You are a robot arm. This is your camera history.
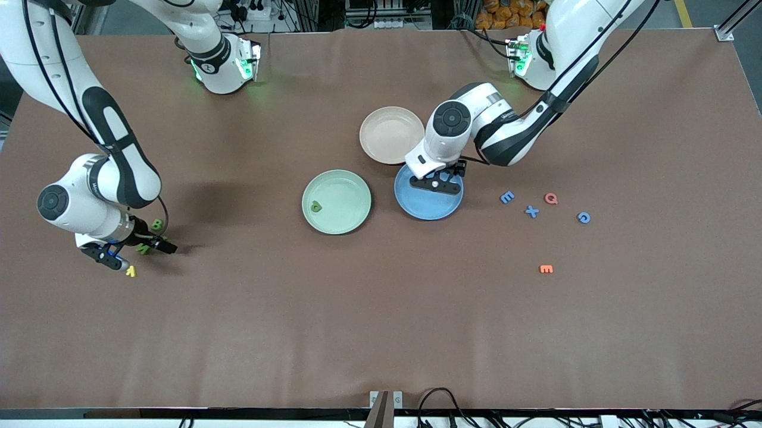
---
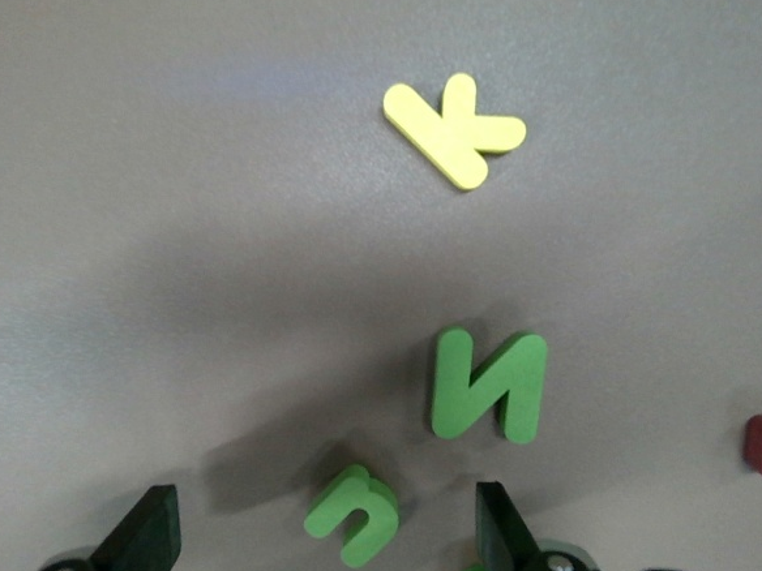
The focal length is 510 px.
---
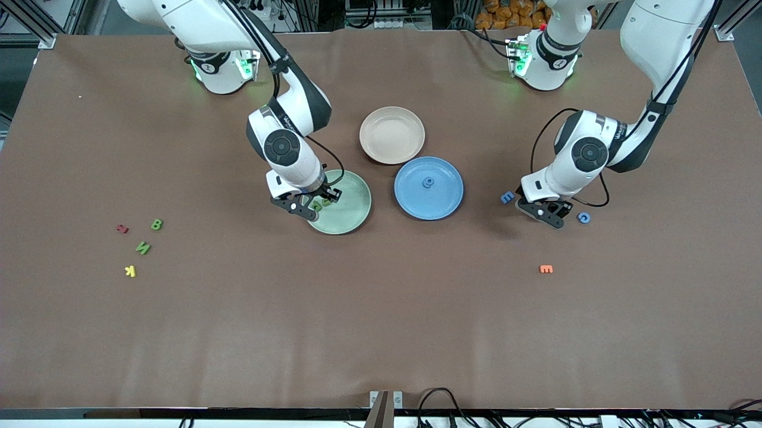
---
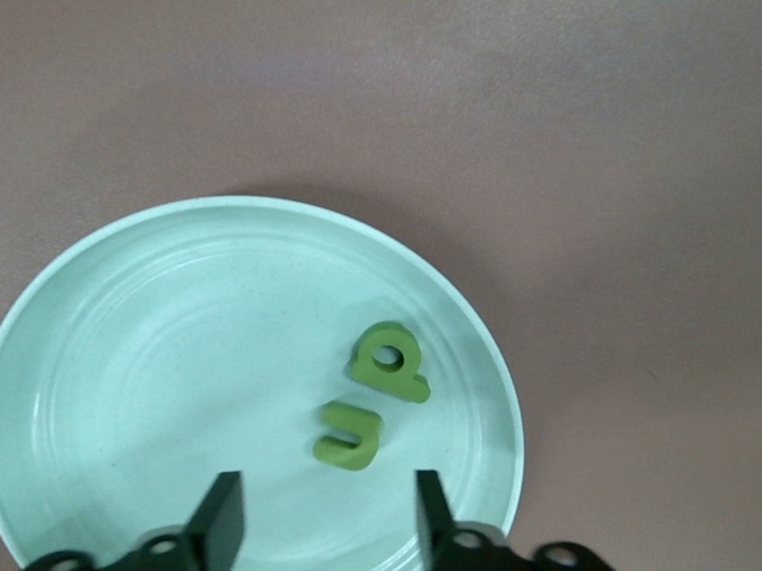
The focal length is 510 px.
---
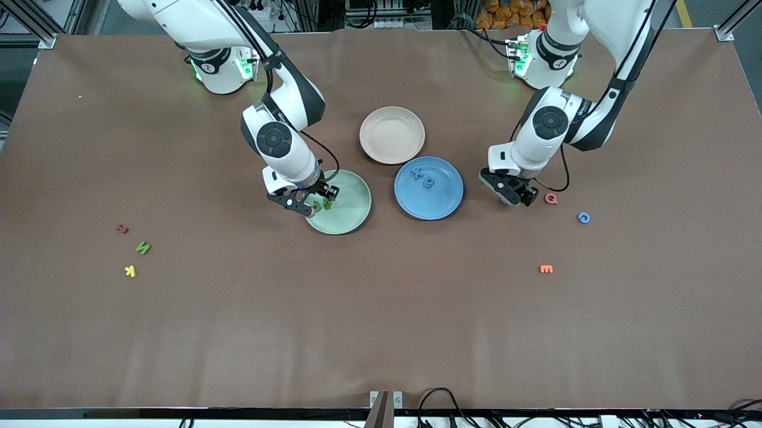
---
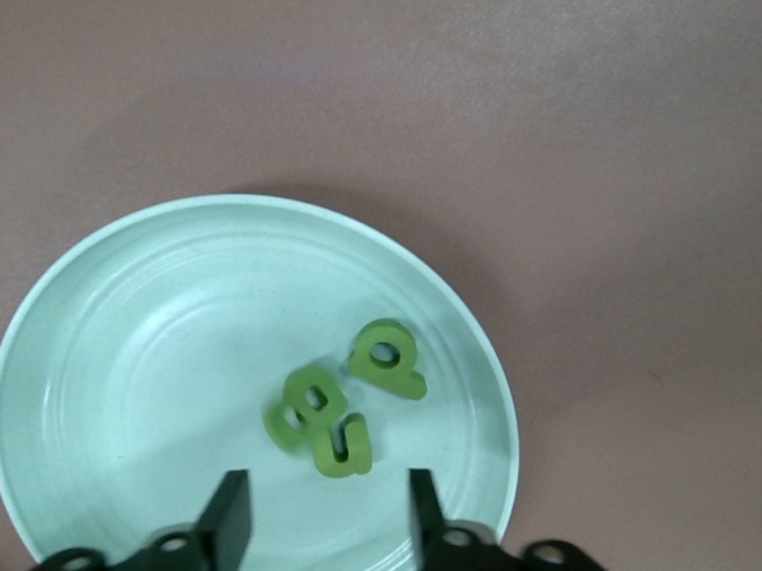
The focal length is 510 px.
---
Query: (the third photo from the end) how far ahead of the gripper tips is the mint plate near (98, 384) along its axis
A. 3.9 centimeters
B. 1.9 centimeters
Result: A. 3.9 centimeters
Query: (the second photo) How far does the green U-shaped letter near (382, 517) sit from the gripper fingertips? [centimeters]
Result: 2.3 centimeters
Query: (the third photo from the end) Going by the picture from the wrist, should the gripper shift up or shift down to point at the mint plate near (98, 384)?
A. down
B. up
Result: B. up
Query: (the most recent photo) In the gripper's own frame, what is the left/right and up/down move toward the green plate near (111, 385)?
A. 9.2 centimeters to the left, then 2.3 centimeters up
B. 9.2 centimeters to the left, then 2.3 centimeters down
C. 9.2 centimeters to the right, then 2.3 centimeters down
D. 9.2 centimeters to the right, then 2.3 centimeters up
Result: A. 9.2 centimeters to the left, then 2.3 centimeters up
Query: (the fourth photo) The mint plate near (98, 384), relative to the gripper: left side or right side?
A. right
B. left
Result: B. left
